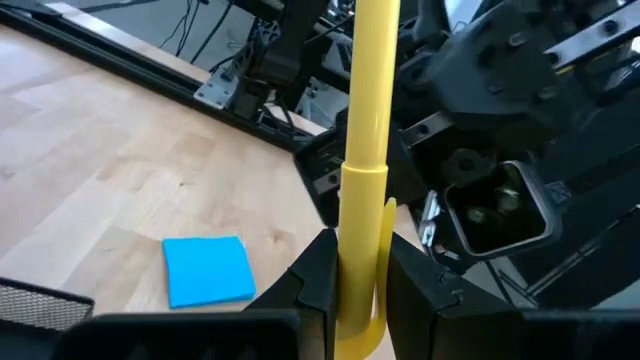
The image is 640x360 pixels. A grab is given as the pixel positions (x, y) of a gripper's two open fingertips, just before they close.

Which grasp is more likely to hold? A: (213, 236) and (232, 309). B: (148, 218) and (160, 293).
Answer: A

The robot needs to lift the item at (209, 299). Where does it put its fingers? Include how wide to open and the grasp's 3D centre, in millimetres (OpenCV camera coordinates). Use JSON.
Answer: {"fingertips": [[201, 236], [231, 309]], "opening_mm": 88, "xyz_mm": [-106, 86, 319]}

